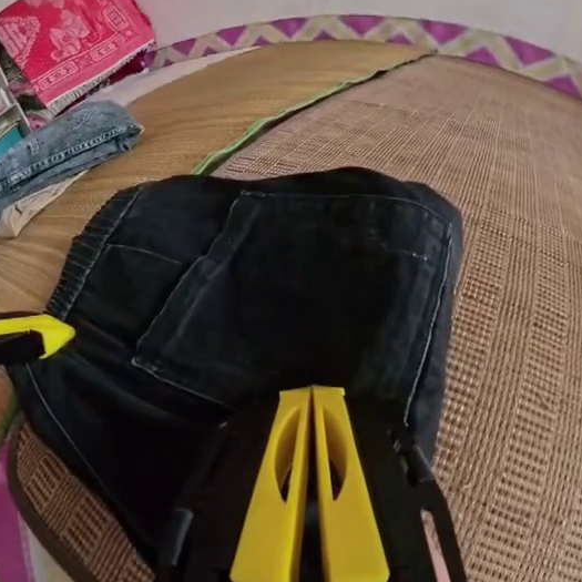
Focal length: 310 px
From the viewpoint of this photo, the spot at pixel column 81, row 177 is 68.6 cm away.
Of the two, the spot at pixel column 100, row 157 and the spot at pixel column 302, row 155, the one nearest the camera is the spot at pixel column 302, row 155.
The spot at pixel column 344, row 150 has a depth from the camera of 48.5 cm.
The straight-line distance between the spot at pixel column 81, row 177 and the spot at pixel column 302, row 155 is 55.5 cm.
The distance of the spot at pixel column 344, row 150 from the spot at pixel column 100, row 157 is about 56.2 cm.
